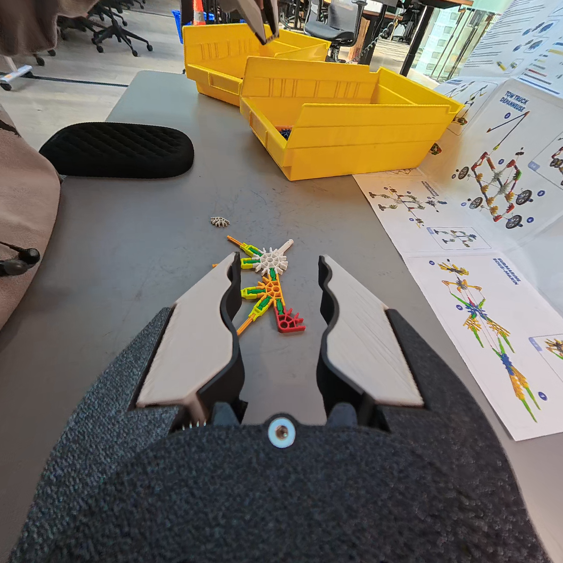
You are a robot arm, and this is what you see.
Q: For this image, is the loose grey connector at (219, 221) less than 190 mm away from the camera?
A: no
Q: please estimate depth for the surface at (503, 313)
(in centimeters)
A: 25.0 cm
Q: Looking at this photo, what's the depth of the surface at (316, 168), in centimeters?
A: 35.4 cm
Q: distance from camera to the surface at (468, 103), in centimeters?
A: 36.3 cm
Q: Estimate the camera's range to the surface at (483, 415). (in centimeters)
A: 5.9 cm
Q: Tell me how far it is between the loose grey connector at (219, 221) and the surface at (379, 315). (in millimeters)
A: 233 mm
